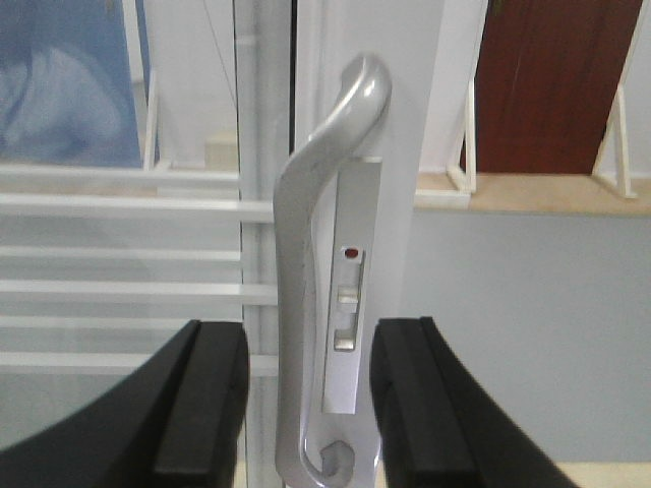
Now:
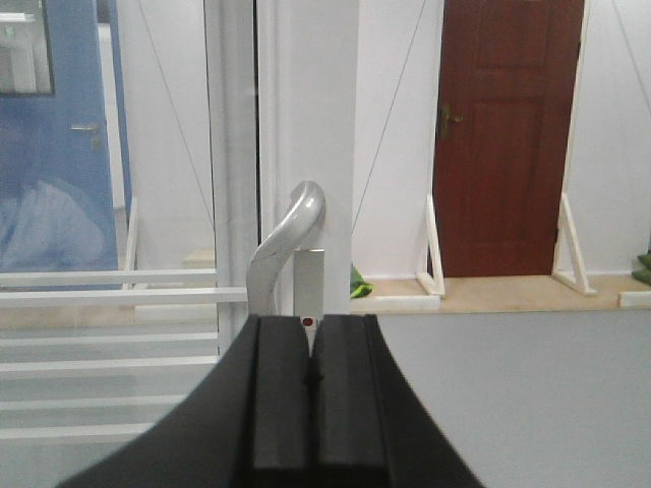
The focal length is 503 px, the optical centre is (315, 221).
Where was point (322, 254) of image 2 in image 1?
[379, 166]
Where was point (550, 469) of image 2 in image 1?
[569, 373]
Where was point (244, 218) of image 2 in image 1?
[272, 107]
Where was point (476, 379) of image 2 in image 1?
[500, 280]
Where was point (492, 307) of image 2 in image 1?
[524, 206]
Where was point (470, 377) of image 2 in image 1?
[494, 277]
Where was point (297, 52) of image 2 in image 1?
out of view
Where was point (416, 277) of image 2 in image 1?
[446, 170]
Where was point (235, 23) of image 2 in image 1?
out of view
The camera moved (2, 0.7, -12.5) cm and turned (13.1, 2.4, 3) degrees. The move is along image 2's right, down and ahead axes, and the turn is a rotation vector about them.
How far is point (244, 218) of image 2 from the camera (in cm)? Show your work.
Match in image 1: (272, 107)
Lens distortion: small
With the camera's turn undone = (272, 107) rotated by (-13.1, -2.4, -3) degrees = (249, 227)
Disparity in y = 227 - 218 = 9 px, too small to triangulate
Depth by eye ~ 44.8 cm
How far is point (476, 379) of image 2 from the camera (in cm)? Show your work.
Match in image 1: (500, 280)
Lens distortion: small
With the camera's turn undone = (500, 280) rotated by (-13.1, -2.4, -3) degrees = (491, 390)
Disparity in x = 491 - 476 = 15 px
Pixels from centre = 491 - 315 = 176 px
Depth = (focal length * move right - pixels from centre * move ahead) / disparity = (503 * 2 - 176 * (-12.5)) / 15 = (1006 - (-2200)) / 15 = 3206 / 15 = 213.7 cm
